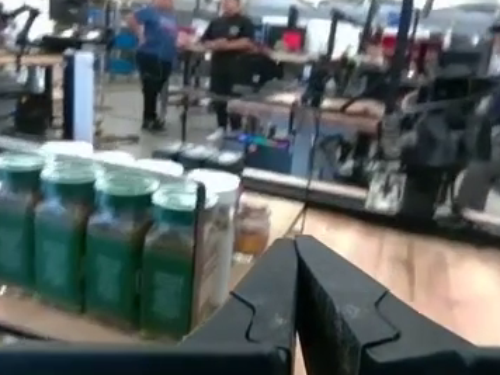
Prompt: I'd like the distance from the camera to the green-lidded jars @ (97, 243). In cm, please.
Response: 29.9 centimeters

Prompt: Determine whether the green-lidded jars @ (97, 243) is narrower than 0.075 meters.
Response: Yes

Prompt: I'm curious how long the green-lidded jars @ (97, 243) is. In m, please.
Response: 0.100 meters

